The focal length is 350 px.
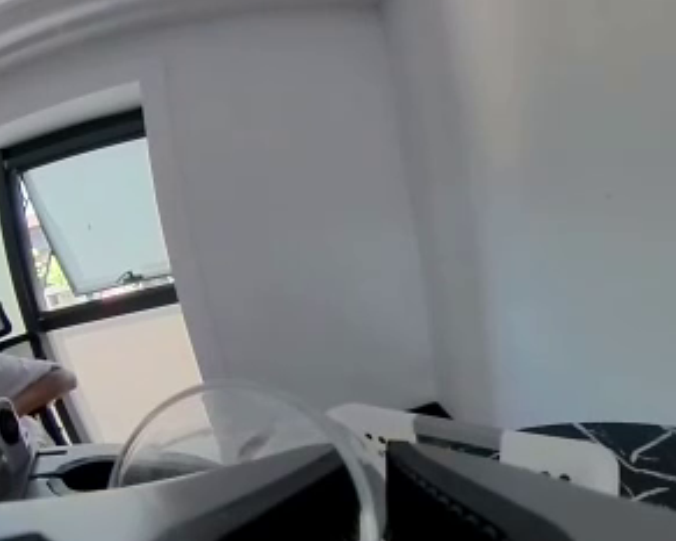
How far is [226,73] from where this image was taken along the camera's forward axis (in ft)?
4.224

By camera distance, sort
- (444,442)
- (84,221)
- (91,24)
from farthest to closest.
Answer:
(84,221)
(91,24)
(444,442)

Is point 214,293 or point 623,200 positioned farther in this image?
point 214,293

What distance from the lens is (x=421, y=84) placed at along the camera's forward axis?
113.2cm

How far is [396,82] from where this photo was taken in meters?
1.351

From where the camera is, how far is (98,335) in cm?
165.9

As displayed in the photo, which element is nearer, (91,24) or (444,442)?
(444,442)

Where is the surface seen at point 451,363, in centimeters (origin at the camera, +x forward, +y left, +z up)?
(142.4, -48.4, -40.2)

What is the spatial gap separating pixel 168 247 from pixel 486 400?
4.465 feet

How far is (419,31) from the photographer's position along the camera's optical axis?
104.2 centimetres

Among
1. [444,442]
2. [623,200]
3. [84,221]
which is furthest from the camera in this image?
[84,221]

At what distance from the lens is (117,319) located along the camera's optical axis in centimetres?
165.3

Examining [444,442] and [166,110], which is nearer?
[444,442]

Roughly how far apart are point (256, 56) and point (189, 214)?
68.9 centimetres

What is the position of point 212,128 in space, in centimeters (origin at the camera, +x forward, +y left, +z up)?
(131.4, 50.1, 55.6)

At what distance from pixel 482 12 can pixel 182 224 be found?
1245mm

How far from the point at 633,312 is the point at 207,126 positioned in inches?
57.87

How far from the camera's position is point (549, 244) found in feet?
2.305

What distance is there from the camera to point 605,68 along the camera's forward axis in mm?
443

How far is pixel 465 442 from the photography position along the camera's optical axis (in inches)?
10.04

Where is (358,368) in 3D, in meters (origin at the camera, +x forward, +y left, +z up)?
(1.585, -0.092, -0.452)

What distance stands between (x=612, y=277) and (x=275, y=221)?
3.861 feet

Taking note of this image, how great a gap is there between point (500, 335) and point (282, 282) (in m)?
0.877
